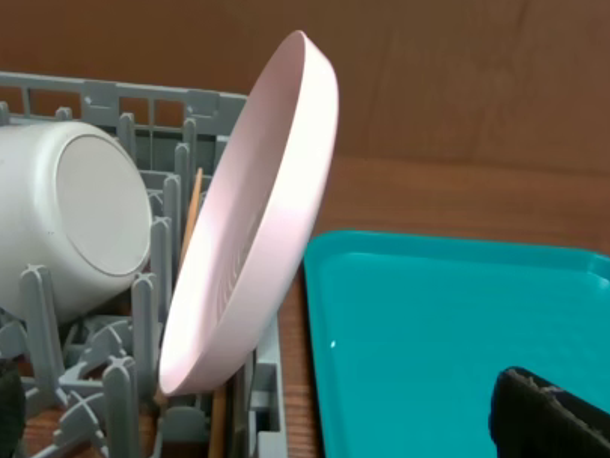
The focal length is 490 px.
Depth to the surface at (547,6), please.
21.9 inches
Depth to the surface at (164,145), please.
17.9 inches
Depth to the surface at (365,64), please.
22.4 inches
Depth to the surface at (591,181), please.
26.0 inches
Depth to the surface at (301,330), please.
13.8 inches
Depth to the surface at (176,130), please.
17.7 inches
